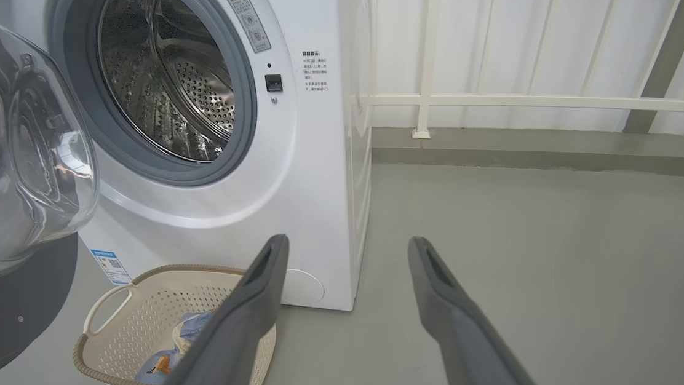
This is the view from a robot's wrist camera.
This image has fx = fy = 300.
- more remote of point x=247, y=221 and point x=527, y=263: point x=527, y=263
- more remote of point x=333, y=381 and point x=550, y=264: point x=550, y=264
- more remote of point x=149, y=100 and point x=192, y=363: point x=149, y=100
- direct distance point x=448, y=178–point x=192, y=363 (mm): 1096
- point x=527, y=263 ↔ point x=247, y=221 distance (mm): 628
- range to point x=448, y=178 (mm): 1075
